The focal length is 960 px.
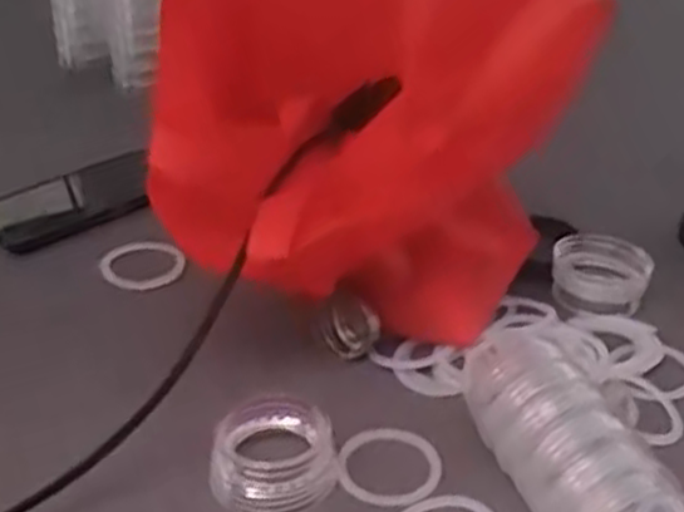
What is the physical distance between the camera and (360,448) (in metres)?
0.549

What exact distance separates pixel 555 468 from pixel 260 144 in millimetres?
249

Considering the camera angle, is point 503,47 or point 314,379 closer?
point 503,47

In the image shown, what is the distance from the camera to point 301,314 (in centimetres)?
62.5

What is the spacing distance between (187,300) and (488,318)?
21.7 centimetres

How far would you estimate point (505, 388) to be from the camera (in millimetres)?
513

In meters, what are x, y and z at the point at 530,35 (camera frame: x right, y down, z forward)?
(0.100, -0.117, 0.501)

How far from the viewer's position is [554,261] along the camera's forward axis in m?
0.682

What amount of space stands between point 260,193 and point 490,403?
0.178 m

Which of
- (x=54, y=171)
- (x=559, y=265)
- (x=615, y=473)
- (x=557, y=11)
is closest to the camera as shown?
(x=615, y=473)

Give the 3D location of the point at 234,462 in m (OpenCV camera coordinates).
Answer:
(-0.057, 0.109, 0.509)

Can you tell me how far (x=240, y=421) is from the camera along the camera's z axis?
0.542 m

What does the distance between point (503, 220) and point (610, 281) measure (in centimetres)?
11.5

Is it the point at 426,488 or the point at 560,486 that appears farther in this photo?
the point at 426,488

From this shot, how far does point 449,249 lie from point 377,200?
76mm

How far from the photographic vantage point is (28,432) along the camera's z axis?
0.747 metres

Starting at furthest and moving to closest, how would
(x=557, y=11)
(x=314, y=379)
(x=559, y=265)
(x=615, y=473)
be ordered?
(x=559, y=265) → (x=314, y=379) → (x=557, y=11) → (x=615, y=473)

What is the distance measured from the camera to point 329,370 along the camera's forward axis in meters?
0.619

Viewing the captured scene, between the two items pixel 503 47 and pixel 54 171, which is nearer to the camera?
pixel 503 47

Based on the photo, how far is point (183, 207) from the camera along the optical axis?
0.538m

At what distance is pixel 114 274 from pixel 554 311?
0.313 metres

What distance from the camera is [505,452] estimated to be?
1.625 feet

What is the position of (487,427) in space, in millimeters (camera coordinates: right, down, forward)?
(79, 92, 514)
